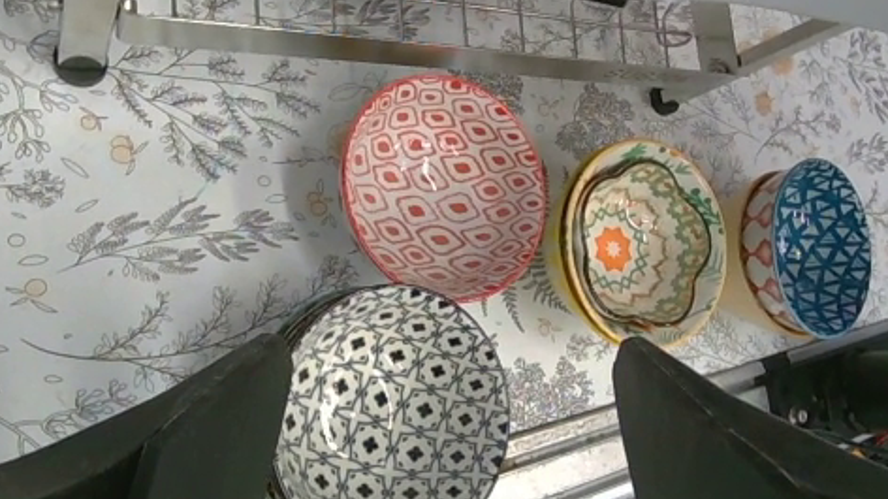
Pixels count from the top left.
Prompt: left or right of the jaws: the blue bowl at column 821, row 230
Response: right

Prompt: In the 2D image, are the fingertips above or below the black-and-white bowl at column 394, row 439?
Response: above

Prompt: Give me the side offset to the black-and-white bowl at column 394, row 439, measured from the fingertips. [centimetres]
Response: left by 3.1 cm

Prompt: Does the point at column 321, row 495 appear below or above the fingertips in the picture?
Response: below

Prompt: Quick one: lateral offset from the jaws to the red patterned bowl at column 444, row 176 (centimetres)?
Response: left by 0.8 cm

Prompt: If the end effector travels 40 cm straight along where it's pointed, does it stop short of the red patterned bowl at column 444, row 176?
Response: no

